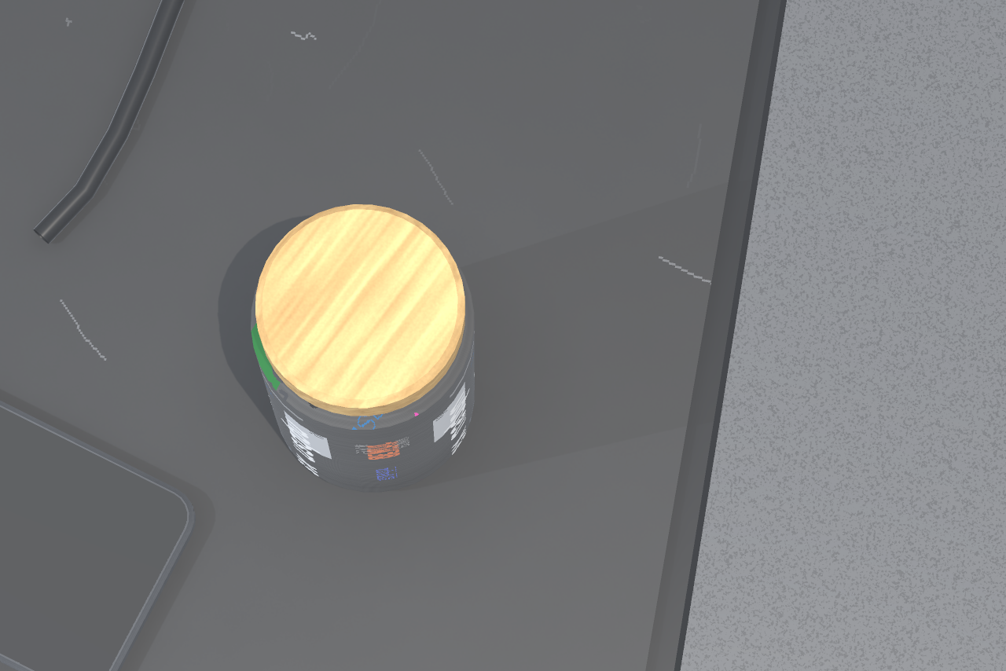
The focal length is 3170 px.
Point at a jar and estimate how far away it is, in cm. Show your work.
Location: (366, 346)
Endpoints: (254, 348), (474, 348)
Span in the image = 474 - 254 = 220 px
Actual span ≈ 6.2 cm
Distance from the camera = focal length · actual span / span in the image = 3170 · 6.2 / 220 = 89.3 cm
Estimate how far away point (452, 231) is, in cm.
100.5
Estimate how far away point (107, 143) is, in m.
1.00
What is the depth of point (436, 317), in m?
0.87
